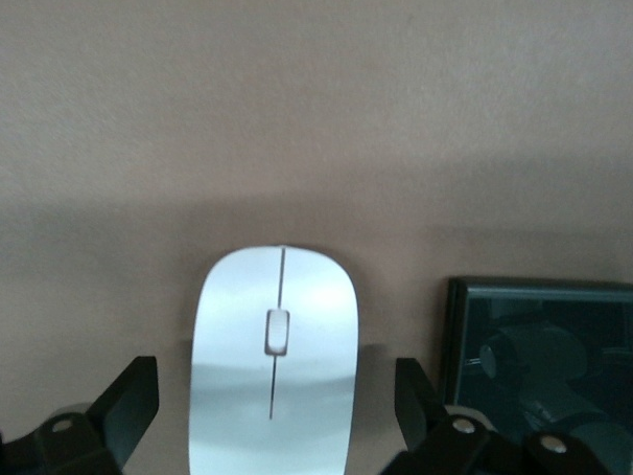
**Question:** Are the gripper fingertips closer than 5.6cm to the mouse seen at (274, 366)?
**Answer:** Yes.

